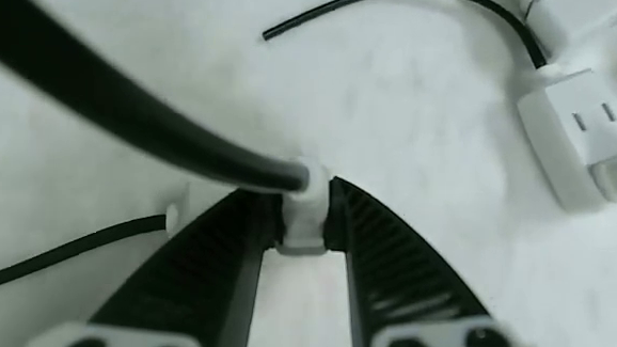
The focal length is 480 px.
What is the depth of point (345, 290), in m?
0.169
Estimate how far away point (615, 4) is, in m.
0.172
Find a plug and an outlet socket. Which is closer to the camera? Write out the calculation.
Plug: pixel (300, 224), depth ≈ 12.4 cm
Outlet socket: pixel (591, 130), depth ≈ 16.9 cm
Comparison: 12.4 < 16.9
Closer: plug
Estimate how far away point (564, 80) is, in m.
0.178
